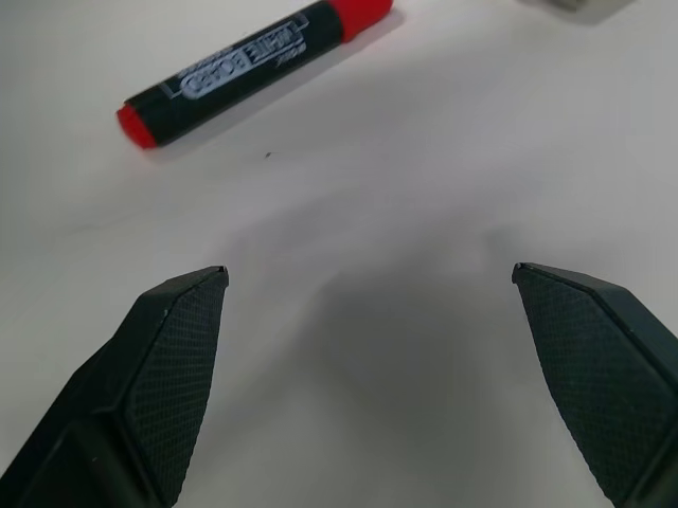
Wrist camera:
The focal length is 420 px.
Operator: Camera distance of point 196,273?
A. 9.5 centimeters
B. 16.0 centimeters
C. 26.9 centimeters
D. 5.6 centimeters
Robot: A
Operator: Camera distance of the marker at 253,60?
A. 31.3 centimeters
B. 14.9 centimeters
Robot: B
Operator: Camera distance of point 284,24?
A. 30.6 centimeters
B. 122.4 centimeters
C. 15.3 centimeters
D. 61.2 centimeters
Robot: C
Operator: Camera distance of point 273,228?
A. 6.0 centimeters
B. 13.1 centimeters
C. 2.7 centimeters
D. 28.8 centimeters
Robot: B
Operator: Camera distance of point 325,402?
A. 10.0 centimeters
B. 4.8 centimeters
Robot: A
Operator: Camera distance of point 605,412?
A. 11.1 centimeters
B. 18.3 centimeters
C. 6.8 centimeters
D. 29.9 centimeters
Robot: C
